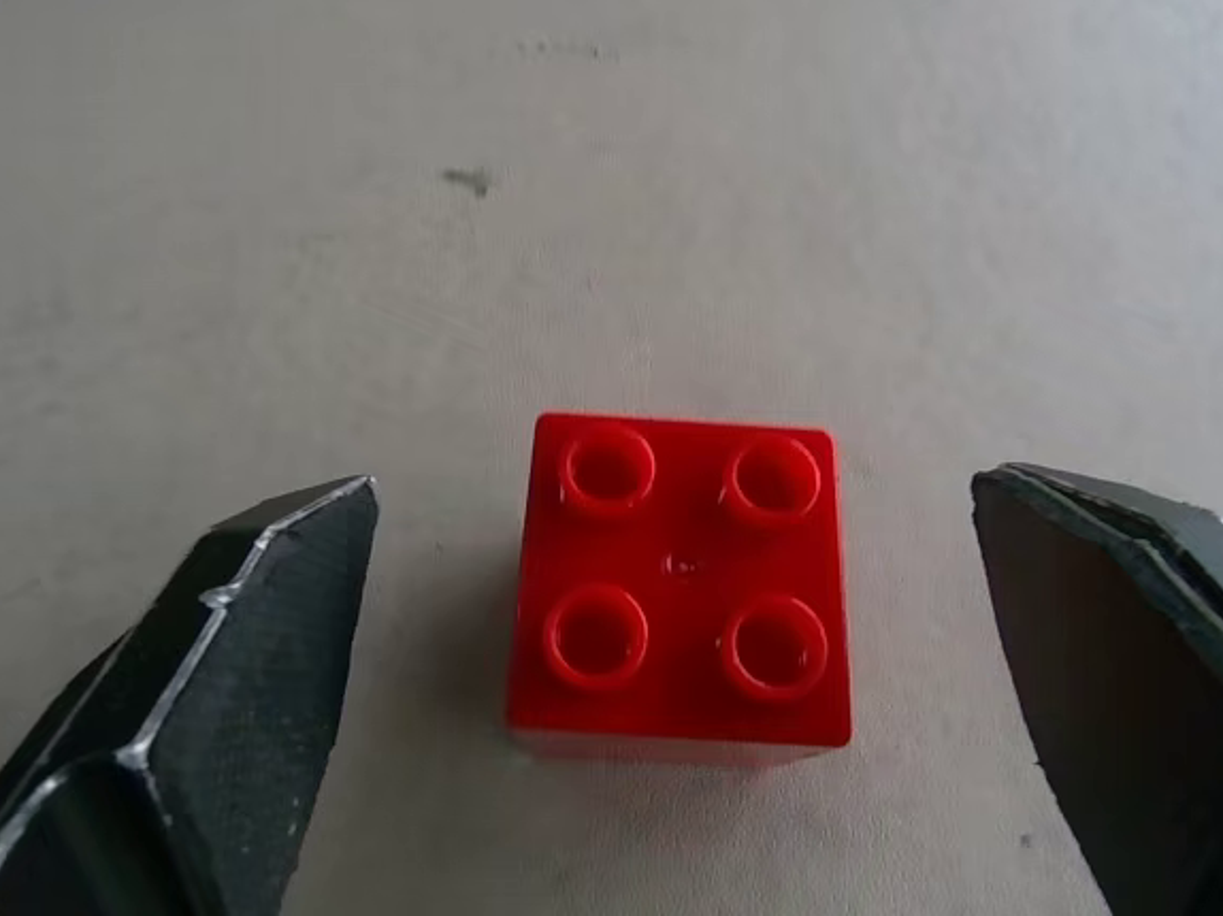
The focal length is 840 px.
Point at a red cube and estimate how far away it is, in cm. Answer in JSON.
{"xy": [685, 601], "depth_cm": 8.5}
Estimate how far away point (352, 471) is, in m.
0.124
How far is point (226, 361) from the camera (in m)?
0.133
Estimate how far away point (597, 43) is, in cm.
16.8
